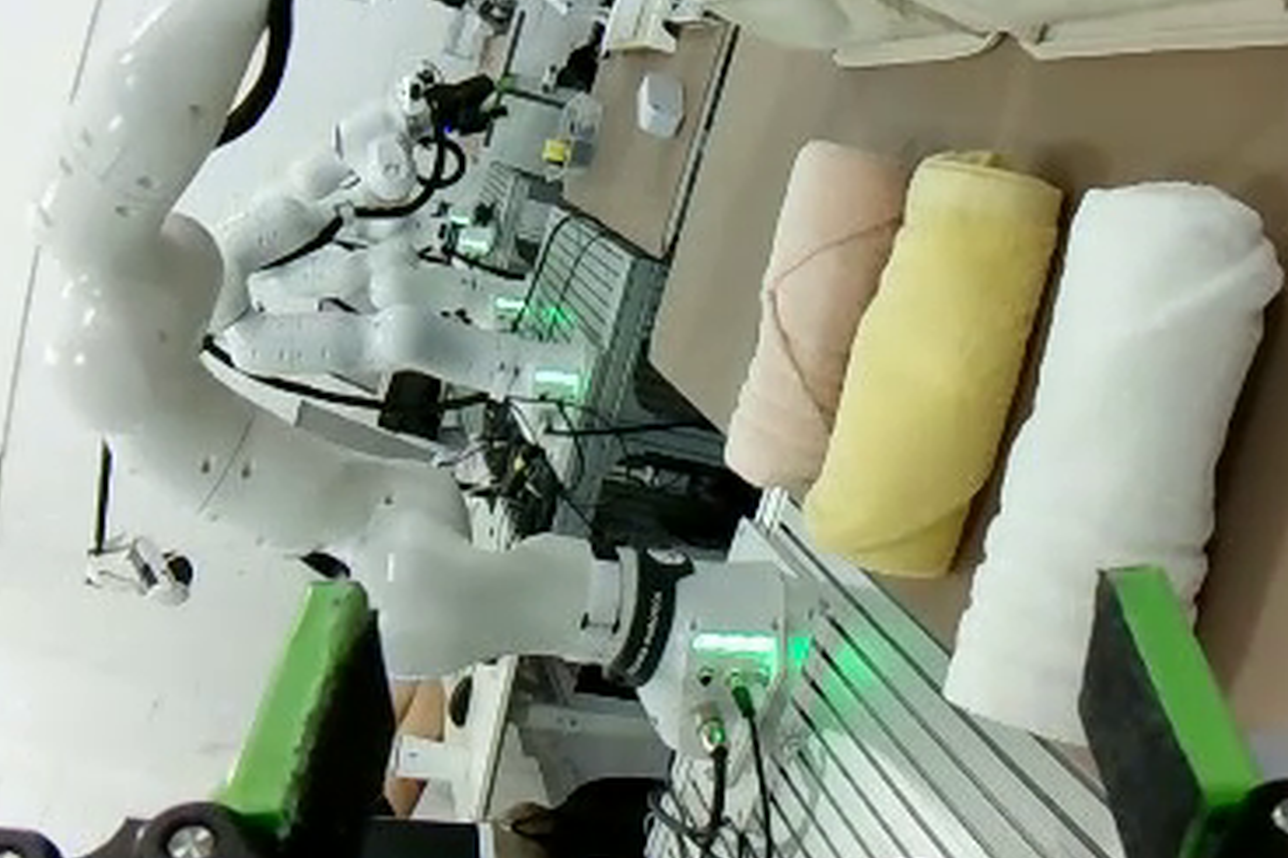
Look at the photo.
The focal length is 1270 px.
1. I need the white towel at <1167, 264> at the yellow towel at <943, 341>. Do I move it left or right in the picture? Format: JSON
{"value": "left"}
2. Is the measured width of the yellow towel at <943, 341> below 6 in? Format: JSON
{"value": true}
